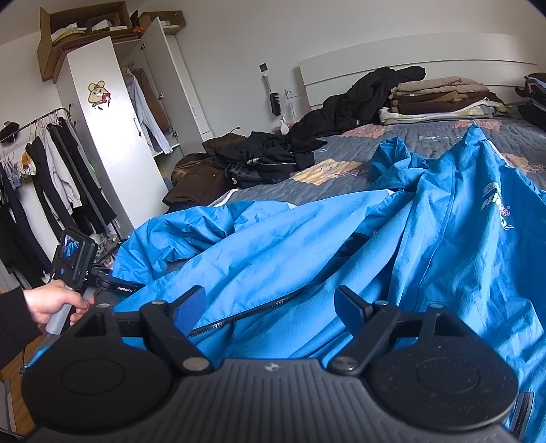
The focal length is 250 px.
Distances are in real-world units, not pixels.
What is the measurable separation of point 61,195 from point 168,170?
103.8 cm

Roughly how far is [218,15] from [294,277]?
7.637ft

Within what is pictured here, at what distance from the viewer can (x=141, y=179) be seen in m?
1.75

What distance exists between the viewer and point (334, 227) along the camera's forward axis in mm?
324

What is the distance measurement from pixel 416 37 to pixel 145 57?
2.17m

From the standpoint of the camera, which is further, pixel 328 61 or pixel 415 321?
pixel 328 61

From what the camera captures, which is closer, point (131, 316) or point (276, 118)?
point (131, 316)

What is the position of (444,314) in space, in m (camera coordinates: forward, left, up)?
(0.069, -0.061, -0.030)

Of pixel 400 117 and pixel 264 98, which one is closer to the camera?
pixel 400 117

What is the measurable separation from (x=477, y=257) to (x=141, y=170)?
6.616 feet

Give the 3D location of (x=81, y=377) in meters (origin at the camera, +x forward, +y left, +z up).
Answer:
(0.041, 0.047, -0.037)

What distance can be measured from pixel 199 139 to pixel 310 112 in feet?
3.31

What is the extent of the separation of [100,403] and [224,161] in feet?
3.93

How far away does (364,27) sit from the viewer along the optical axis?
1.17 meters

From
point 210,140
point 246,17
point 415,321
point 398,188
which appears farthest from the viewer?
point 246,17

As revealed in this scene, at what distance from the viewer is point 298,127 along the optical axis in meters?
1.36

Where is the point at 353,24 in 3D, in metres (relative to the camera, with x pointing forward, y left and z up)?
(1.193, -0.553, 1.354)

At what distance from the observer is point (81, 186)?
139.3cm

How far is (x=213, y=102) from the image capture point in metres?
2.15

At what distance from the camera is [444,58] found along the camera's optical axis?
0.97 meters

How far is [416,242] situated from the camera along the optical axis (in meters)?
0.26

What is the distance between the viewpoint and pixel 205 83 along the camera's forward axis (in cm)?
207.0

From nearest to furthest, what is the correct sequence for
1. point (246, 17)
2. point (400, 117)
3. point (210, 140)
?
point (400, 117) → point (210, 140) → point (246, 17)
